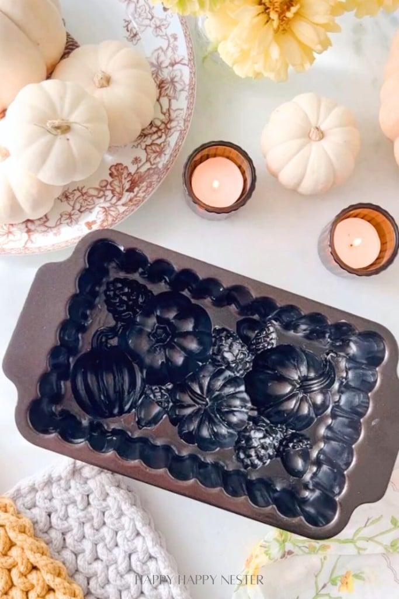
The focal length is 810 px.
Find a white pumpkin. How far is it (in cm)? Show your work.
Location: (56, 131)
Edges: (21, 90), (94, 171)
Apparent size = sqrt((94 - 21)**2 + (171 - 90)**2) = 109 px
True size ~ 7.3 cm
Depth = focal length * true size / apparent size = 810 * 7.3 / 109 = 54.2 cm
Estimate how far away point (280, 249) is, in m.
0.63
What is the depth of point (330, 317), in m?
0.53
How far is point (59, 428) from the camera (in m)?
0.52
